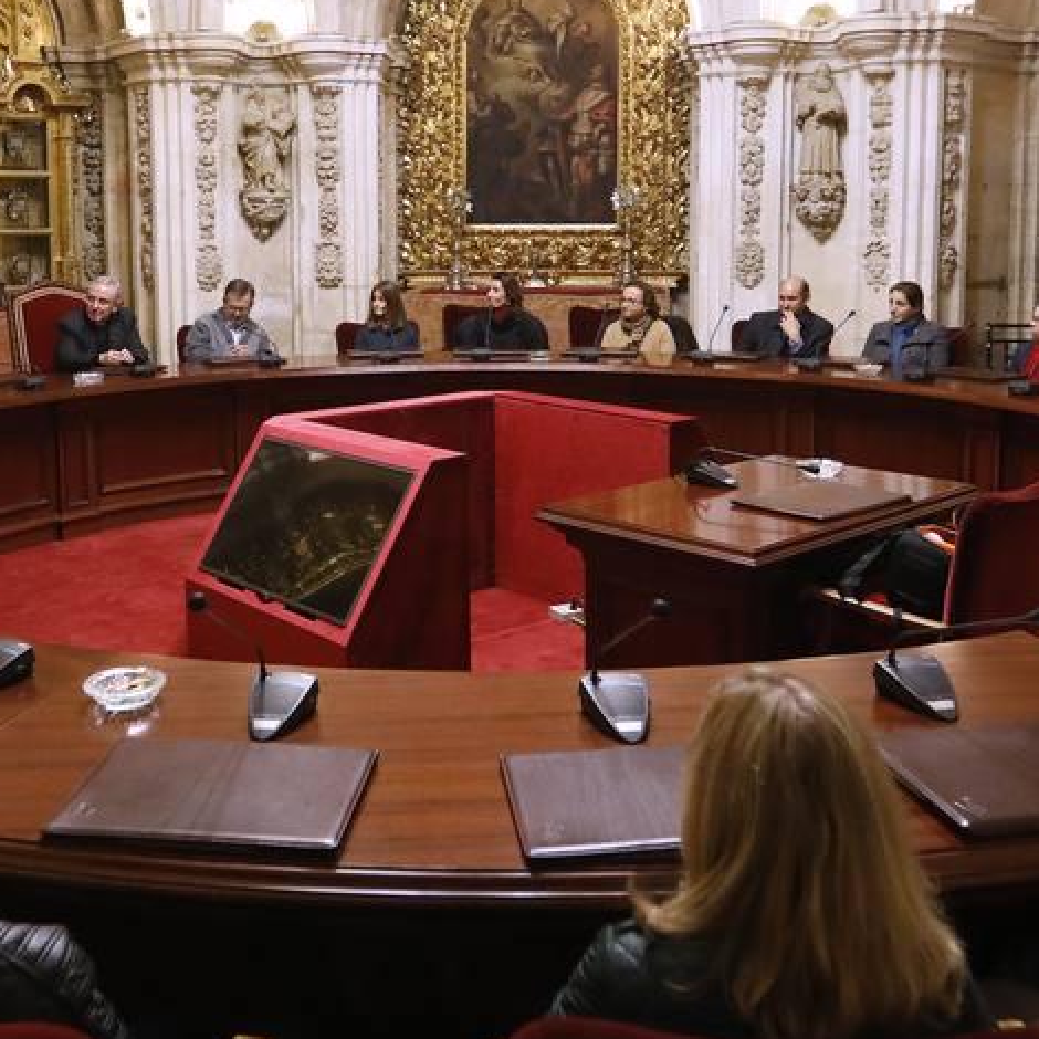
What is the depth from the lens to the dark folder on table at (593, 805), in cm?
218.9
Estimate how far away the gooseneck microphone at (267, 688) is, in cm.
261.1
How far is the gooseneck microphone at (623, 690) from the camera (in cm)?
256.2
